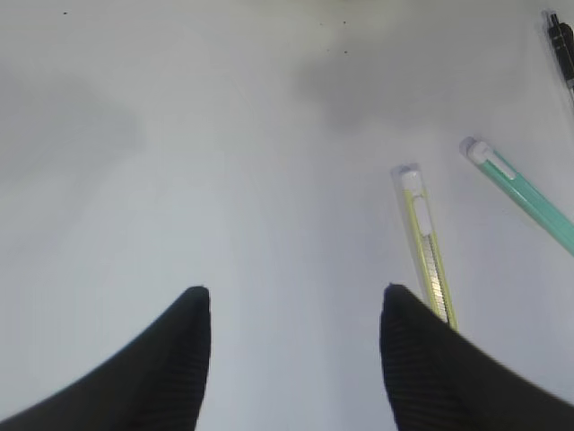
Straight-line distance, gripper fingertips to the teal knife at pixel (525, 192)?
Answer:
28 cm.
Tell me how much farther the gripper must advance to line up with the pen at pixel (562, 40).
Answer:
26 cm.
Say the move that gets the fingers lined up with the pen at pixel (562, 40).
Answer:
Right: 20 cm; up: 6 cm.
